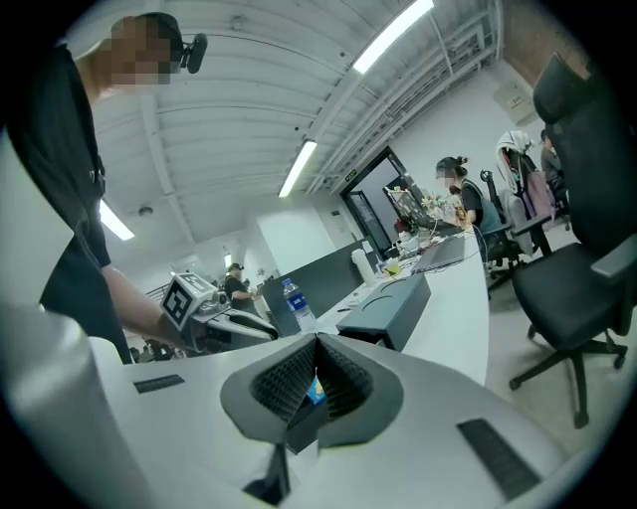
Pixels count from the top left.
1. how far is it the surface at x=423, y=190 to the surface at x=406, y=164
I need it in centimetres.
around 63.1 cm
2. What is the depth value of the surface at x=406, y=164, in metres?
around 2.511 m
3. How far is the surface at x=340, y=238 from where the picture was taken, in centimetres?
around 336.9 cm
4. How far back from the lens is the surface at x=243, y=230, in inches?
around 136.1 in
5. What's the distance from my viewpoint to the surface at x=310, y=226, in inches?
around 120.2 in
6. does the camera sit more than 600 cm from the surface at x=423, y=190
no
